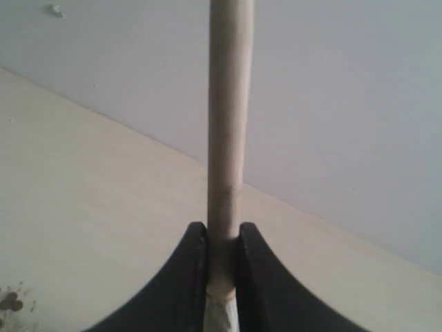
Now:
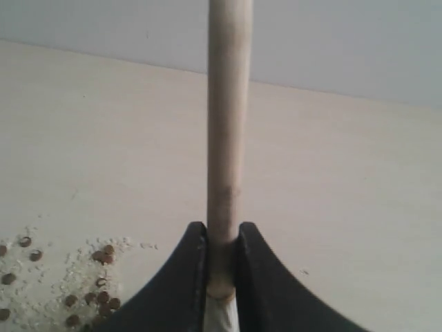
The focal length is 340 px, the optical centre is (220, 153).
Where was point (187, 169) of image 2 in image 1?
[85, 215]
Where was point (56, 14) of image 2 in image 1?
[20, 38]
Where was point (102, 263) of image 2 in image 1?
out of view
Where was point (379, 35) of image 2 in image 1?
[293, 149]
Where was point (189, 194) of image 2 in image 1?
[76, 239]
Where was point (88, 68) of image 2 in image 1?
[31, 94]
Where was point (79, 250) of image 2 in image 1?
out of view
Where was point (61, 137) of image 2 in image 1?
out of view
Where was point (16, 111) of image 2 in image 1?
out of view
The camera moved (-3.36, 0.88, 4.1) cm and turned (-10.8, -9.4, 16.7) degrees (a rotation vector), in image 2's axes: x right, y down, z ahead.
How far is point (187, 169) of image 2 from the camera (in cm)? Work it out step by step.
Same point in image 1: (85, 215)
Lens distortion: small
Without the rotation = (85, 215) rotated by (10.8, 9.4, -16.7) degrees = (161, 175)
Parallax in x = 161 - 187 = -26 px
Pixels from centre = 161 - 220 = -59 px
Depth = (focal length × move right - pixels from centre × move ahead) / parallax = (340 × (-3.36) - (-59) × 4.1) / (-26) = (-1142.4 - (-241.9)) / (-26) = -900.5 / (-26) = 34.6 cm
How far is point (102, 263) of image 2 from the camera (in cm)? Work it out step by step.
Same point in image 1: out of view, so can't triangulate
Depth ≈ 25.5 cm
